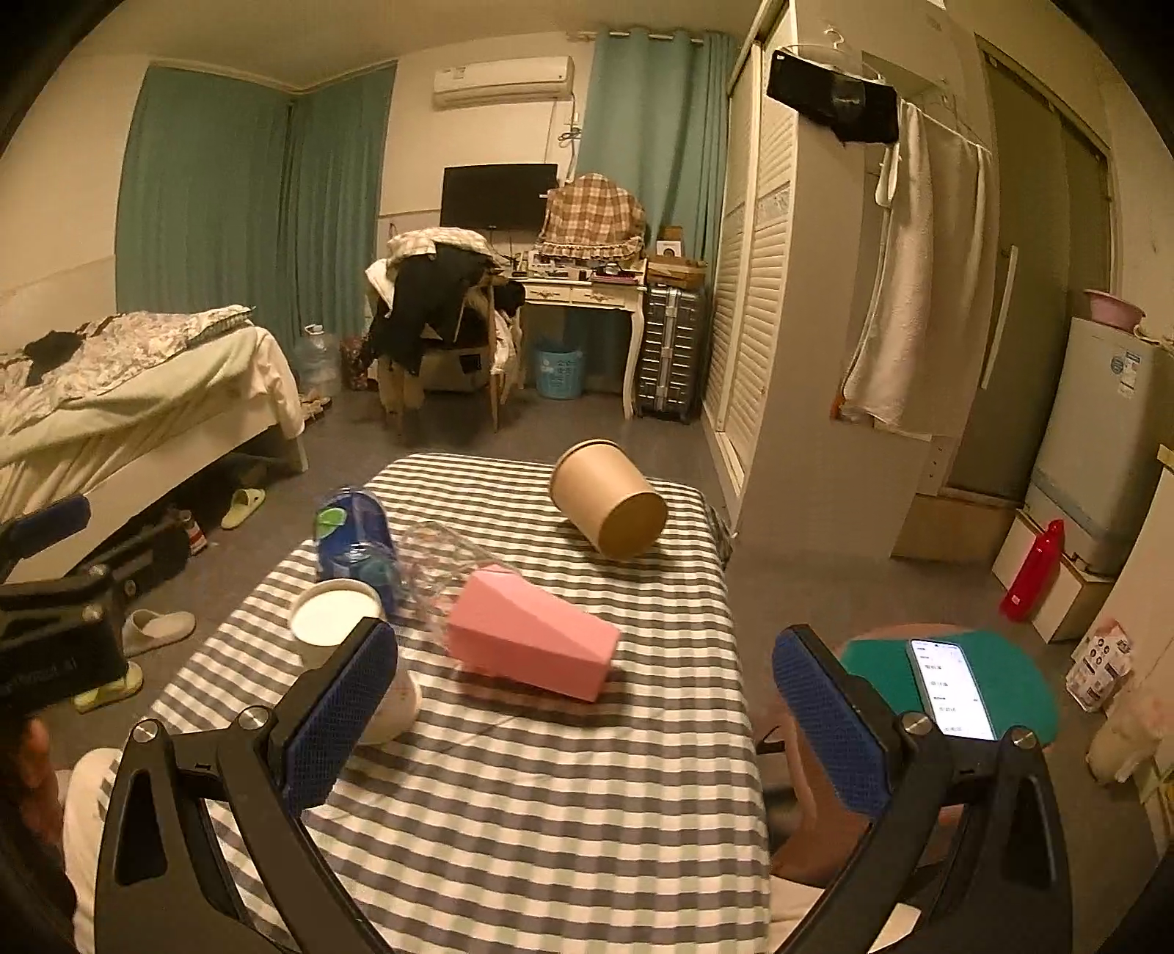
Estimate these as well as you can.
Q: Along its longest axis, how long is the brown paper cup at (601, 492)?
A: 4.6 in.
